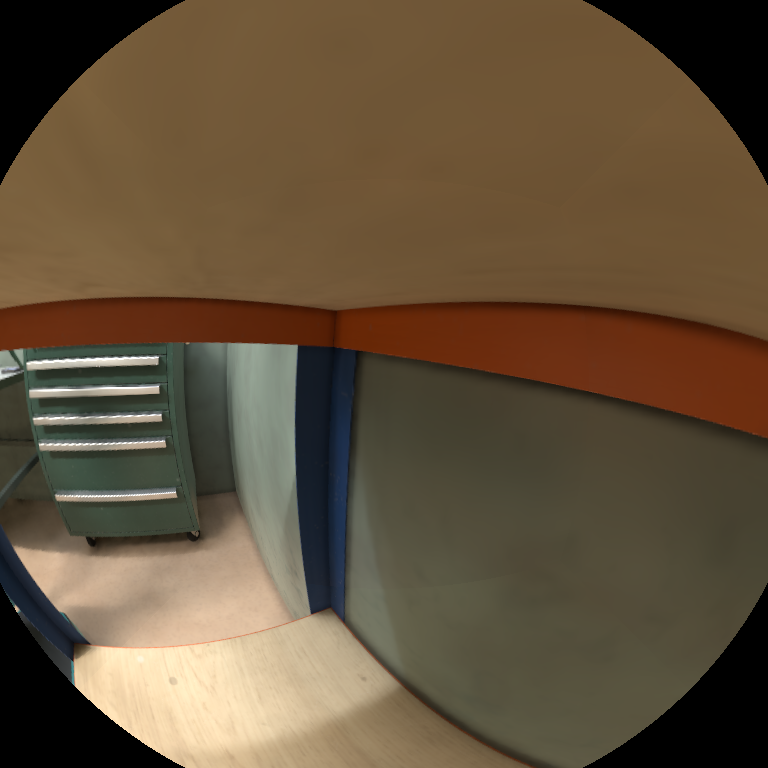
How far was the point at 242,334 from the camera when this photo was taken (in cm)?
17.7

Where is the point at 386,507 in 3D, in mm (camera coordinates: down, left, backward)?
(96, -2, -188)

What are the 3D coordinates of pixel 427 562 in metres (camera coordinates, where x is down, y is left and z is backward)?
(0.127, -0.031, -0.154)

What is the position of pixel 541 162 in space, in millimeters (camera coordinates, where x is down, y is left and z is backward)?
(-27, -19, -19)

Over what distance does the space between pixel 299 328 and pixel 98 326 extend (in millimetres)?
169

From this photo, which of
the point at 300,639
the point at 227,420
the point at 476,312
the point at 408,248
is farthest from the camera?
the point at 227,420

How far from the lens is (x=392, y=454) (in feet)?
0.595

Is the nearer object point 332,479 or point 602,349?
point 602,349

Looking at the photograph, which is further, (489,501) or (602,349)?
(489,501)

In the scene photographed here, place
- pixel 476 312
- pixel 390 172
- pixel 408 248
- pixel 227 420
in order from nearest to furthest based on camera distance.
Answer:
pixel 390 172, pixel 408 248, pixel 476 312, pixel 227 420

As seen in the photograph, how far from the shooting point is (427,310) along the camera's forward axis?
0.144 metres

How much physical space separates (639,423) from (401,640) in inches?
11.18

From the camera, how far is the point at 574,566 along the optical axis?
0.079 metres

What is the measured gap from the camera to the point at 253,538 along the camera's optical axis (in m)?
0.958

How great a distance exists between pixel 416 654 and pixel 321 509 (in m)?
0.194

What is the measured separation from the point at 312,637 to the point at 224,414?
4.070 ft

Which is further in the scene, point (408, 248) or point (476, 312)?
point (476, 312)

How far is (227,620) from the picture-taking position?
0.502 metres

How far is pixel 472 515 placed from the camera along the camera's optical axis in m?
0.128

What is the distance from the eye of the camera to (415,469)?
164mm

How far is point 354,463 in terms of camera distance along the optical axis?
0.221m

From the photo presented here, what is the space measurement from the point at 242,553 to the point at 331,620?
0.881m

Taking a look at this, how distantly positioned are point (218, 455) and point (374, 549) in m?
1.369
